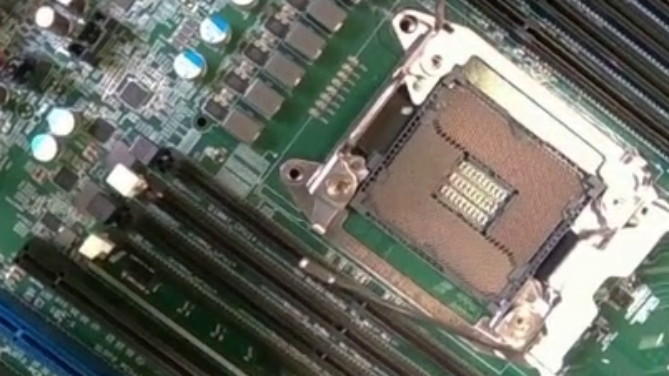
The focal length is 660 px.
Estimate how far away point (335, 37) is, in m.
0.199
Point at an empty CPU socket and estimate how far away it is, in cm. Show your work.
Location: (476, 187)
Edge pixels: (400, 135), (550, 249)
Size in pixels = √((550 - 400)² + (249 - 135)²) = 188 px
Physical size ≈ 5.8 cm
Distance from the camera = focal length · physical size / size in pixels = 660 · 5.8 / 188 = 20.4 cm
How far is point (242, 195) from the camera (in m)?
0.203
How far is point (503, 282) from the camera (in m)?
0.202
